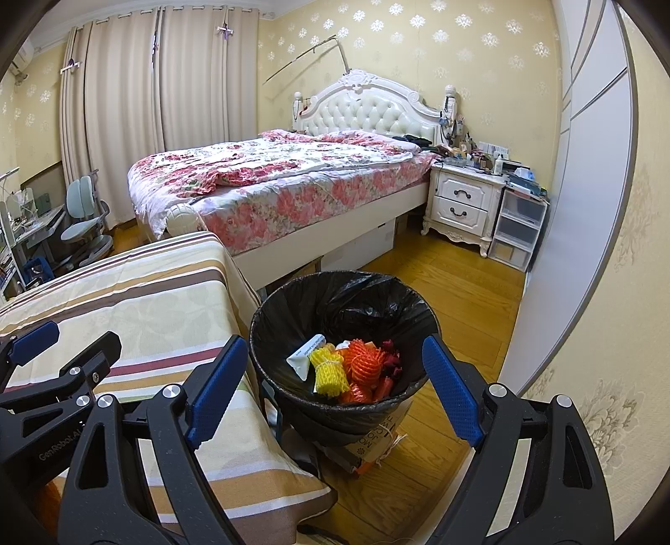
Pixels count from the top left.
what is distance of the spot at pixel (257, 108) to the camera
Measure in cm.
Its depth is about 280.1 cm.
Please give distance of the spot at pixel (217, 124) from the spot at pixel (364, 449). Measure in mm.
The distance is about 3283 mm.
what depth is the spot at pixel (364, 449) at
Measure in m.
0.418 m.
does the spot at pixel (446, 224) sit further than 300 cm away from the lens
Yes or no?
No.
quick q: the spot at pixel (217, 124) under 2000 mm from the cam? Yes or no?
No.
